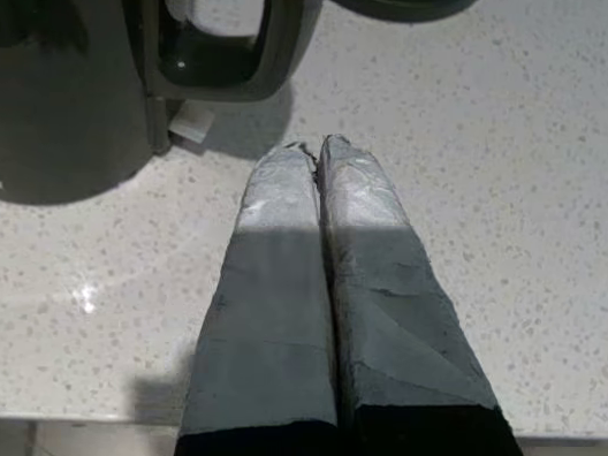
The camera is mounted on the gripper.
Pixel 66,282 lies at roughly 35.9 cm from the camera.
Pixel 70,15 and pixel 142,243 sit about 15.3 cm from each other.
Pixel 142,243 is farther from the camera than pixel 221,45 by 6.3 cm.
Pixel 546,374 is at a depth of 39.0 cm.
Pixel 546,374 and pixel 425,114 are 15.5 cm apart.
